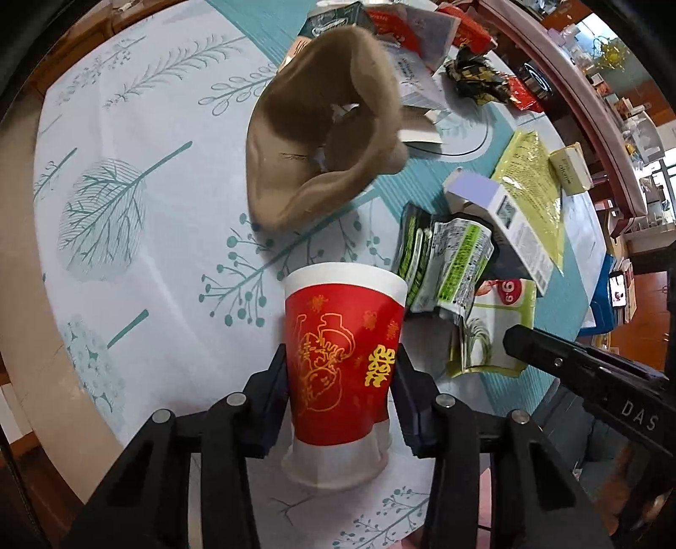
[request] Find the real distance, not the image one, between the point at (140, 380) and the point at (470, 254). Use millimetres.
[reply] 205 mm
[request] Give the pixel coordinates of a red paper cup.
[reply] (338, 362)
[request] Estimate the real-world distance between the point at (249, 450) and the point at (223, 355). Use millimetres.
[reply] 76 mm
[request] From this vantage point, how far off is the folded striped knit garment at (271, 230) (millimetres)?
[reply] This photo doesn't show any folded striped knit garment.
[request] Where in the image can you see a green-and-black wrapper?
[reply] (447, 265)
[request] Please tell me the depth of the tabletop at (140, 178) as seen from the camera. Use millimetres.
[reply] 121 mm
